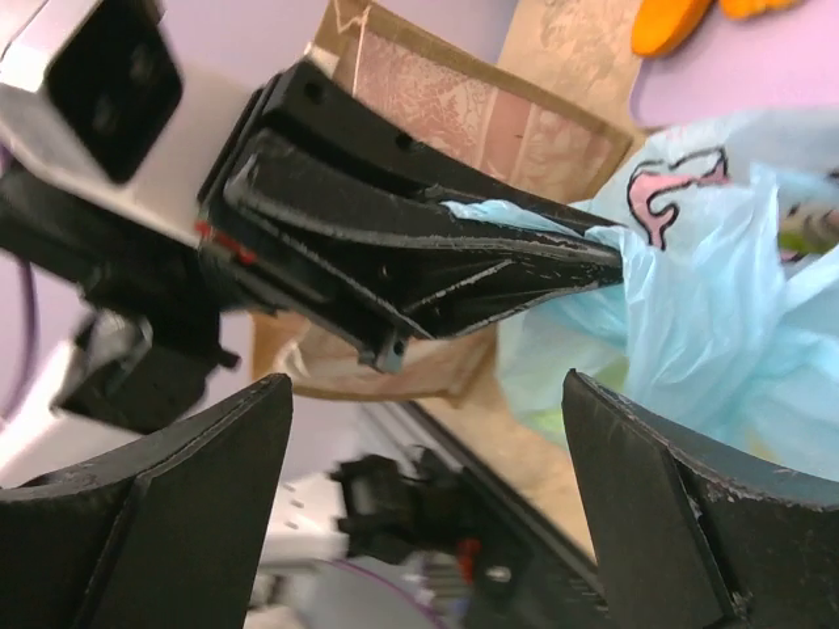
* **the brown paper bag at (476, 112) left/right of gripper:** Right.
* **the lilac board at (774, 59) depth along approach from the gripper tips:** 0.30 m.
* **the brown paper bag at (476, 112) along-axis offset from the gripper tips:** 0.30 m.
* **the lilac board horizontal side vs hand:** Right.
